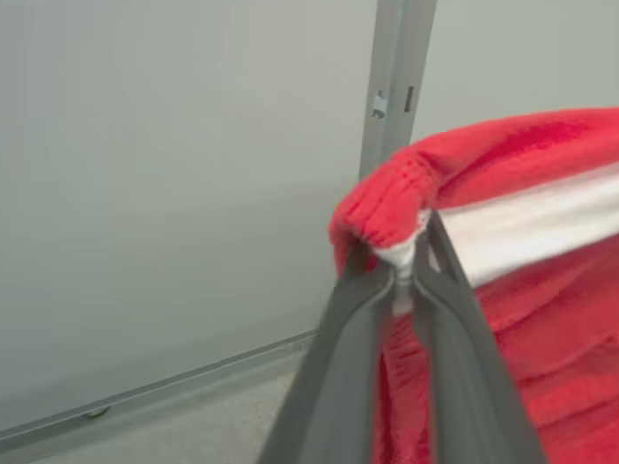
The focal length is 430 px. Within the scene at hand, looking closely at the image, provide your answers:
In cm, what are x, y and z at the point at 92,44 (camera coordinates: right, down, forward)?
(-16.8, -14.7, 35.4)

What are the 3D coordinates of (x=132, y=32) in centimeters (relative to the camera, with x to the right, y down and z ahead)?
(-14.0, -16.0, 35.7)

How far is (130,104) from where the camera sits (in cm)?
39.1

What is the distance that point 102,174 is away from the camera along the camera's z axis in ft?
1.390

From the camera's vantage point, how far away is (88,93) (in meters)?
0.377

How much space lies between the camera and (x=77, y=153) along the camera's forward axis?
40.5 centimetres

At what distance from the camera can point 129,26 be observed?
35.4 cm

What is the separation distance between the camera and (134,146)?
0.416 metres

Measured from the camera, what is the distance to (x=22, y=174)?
401mm

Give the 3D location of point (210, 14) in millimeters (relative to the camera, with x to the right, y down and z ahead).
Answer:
(-82, -182, 362)

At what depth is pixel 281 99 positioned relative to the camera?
1.406ft

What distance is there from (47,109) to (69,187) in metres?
0.073

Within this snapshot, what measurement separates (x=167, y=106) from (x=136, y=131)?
3.6cm

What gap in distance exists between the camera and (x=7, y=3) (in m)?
0.322
